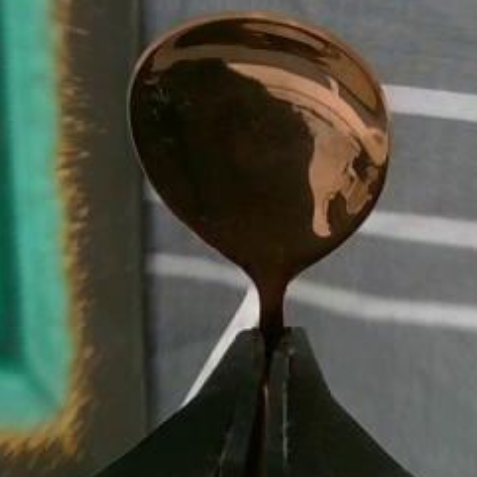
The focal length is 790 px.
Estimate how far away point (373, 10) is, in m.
0.18
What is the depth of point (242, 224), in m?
0.13
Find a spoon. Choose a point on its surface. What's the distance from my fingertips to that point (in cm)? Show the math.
Where the fingertips would meet: at (275, 338), depth ≈ 14.9 cm
Spoon: at (262, 133), depth ≈ 12.2 cm
Forward = object depth - fingertip depth = 12.2 - 14.9 = -2.7 cm
Right of the fingertips ≈ -0.1 cm
Down from the fingertips ≈ -3.5 cm
Straight-line distance = sqrt(forward^2 + right^2 + down^2) = sqrt((-2.7)^2 + (-0.1)^2 + (-3.5)^2) = 4.4 cm
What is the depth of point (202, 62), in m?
0.12
